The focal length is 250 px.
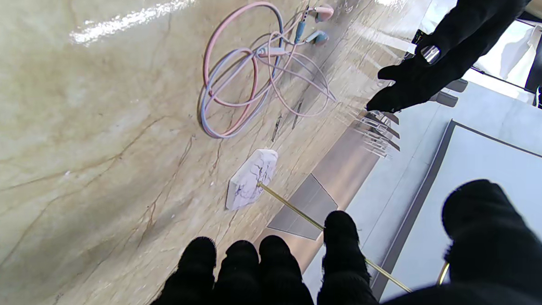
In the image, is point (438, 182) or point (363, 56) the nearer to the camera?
point (363, 56)

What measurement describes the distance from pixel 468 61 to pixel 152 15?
275mm

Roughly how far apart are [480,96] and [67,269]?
4.794 ft

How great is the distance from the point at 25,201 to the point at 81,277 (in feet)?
0.298

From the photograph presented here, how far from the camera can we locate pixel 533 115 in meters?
1.045

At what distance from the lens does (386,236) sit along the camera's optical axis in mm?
668

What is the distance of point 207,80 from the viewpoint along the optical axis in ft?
0.605

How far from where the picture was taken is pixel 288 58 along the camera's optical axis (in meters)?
0.264

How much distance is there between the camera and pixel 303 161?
21.81 inches

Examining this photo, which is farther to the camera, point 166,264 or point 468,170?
point 468,170

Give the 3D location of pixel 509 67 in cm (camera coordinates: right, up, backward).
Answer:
(304.2, 108.6, -314.1)

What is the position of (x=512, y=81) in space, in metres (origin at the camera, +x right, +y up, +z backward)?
(3.016, 0.891, -3.075)

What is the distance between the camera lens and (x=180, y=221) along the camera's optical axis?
259 millimetres

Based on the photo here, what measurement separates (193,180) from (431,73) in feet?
0.841

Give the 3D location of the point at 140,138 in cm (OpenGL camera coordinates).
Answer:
(-8.4, 0.9, -16.4)

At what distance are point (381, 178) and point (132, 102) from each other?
0.770 m

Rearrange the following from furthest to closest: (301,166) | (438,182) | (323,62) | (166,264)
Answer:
(438,182), (301,166), (323,62), (166,264)

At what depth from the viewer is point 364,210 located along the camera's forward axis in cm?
70.6

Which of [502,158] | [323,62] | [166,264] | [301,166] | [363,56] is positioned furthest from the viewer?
[502,158]

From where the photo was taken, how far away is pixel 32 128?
0.112 metres

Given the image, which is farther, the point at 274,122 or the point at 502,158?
the point at 502,158

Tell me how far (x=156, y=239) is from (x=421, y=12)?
0.928 m

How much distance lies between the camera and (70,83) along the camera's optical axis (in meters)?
0.116
